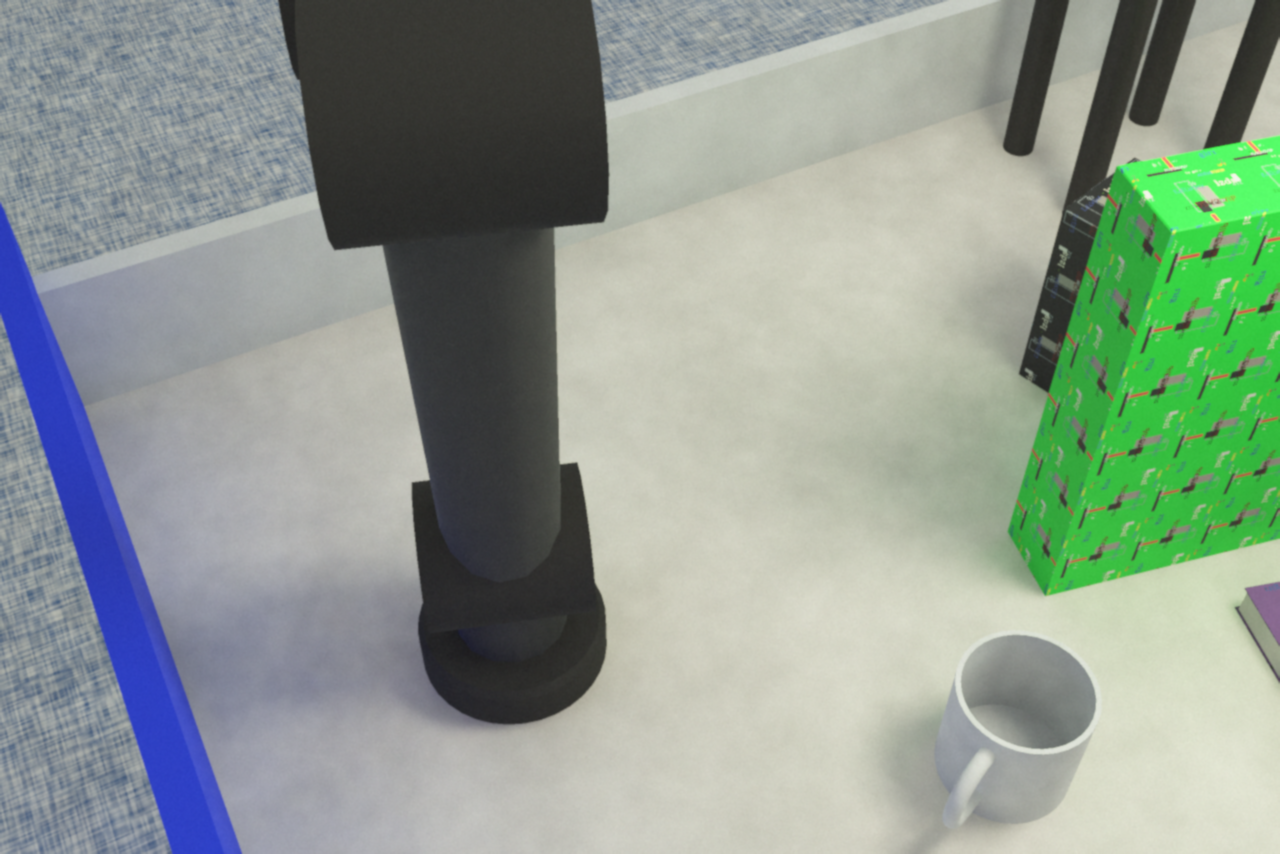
true width of the mug at [1021, 711] = 0.078 m
the mug at [1021, 711] maximum length = 0.111 m
measured depth of the mug at [1021, 711] = 0.888 m
